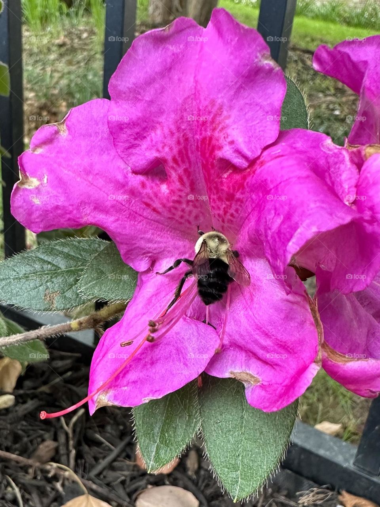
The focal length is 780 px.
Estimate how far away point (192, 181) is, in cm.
16.5
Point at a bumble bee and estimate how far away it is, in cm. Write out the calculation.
Position in the image: (212, 267)
Edge pixels: (166, 311), (230, 245)
Size in the image = √((230 - 166)² + (311 - 245)²) = 92 px
Real size ≈ 1.9 cm
Depth = focal length × real size / size in the image = 780 × 1.9 / 92 = 16.1 cm
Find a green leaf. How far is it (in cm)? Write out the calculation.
Position in the image: (242, 435)
Edge pixels: (219, 378), (261, 486)
Size in the image = √((261 - 219)² + (486 - 378)²) = 116 px
Real size ≈ 2.6 cm
Depth = focal length × real size / size in the image = 780 × 2.6 / 116 = 17.5 cm
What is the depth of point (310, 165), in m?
0.145
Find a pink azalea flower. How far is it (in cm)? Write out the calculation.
Position in the image: (185, 188)
Edge pixels: (166, 27), (249, 401)
Size in the image = √((249 - 166)² + (401 - 27)²) = 383 px
Real size ≈ 7.8 cm
Depth = focal length × real size / size in the image = 780 × 7.8 / 383 = 15.9 cm
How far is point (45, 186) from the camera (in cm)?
16.4
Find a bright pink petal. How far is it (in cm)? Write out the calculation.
Position in the image: (101, 190)
Edge pixels: (29, 149), (192, 247)
Size in the image = √((192 - 29)² + (247 - 149)²) = 190 px
Real size ≈ 4.0 cm
Depth = focal length × real size / size in the image = 780 × 4.0 / 190 = 16.4 cm
